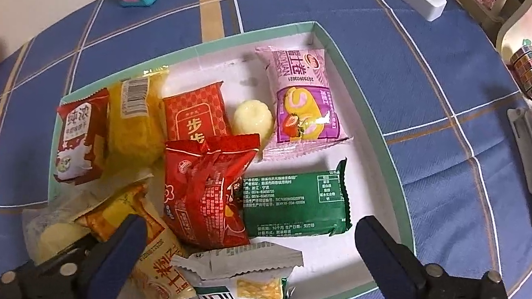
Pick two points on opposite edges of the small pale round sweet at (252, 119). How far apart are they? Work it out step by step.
Real size: about 2.9 cm
Edge pixels: (235, 112), (273, 128)
Size in the image = sqrt((273 - 235)^2 + (128 - 112)^2) = 41 px
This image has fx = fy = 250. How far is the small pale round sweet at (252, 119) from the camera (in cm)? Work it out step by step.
Distance from the camera = focal length * real size / size in the image = 250 * 2.9 / 41 = 17.7 cm
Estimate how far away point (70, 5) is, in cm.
34.7
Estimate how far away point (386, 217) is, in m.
0.165
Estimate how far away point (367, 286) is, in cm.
13.1
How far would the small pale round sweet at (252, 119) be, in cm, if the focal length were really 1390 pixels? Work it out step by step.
Distance from the camera = focal length * real size / size in the image = 1390 * 2.9 / 41 = 98.3 cm
